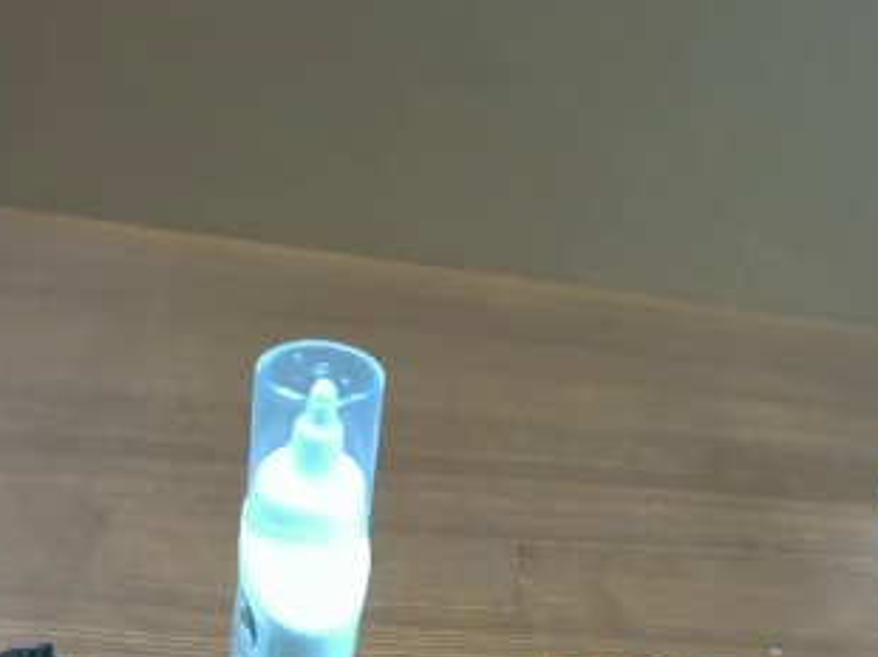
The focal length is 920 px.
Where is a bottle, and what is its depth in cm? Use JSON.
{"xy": [318, 397], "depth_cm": 19.6}
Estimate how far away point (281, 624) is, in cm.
20.7
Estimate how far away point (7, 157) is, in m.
0.557
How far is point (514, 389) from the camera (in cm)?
50.1
